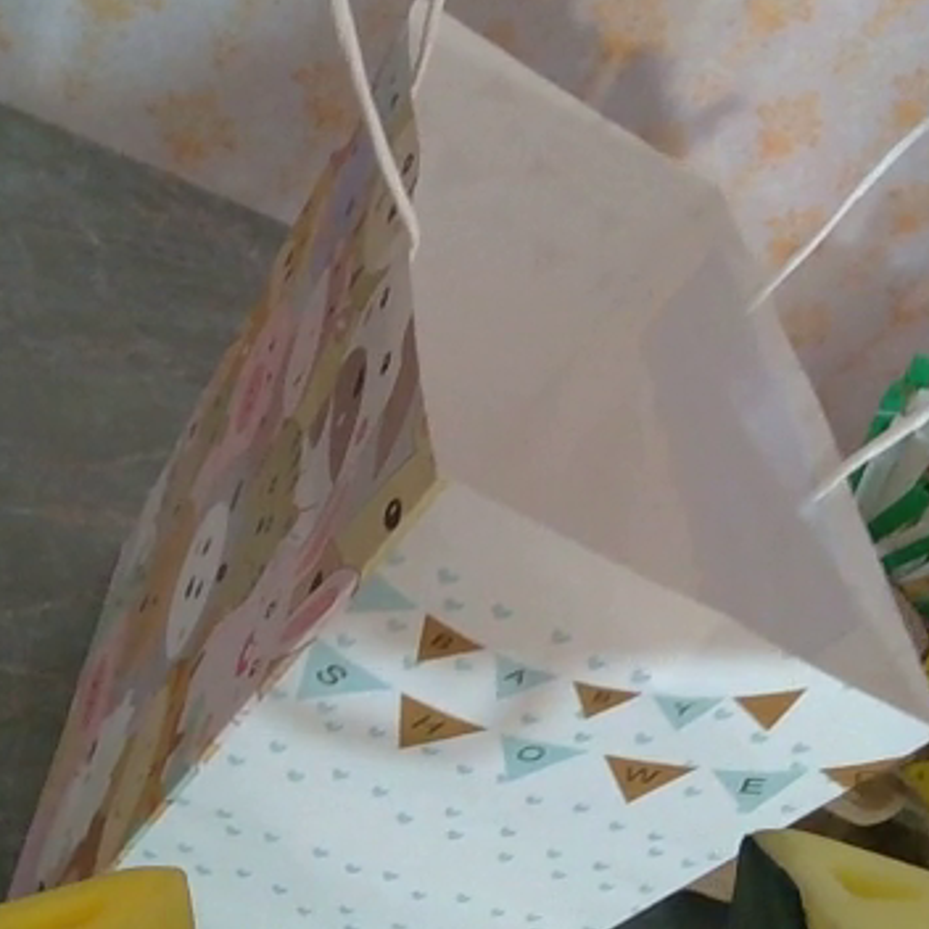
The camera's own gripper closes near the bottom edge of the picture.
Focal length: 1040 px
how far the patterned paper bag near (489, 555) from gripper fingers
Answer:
7.4 cm
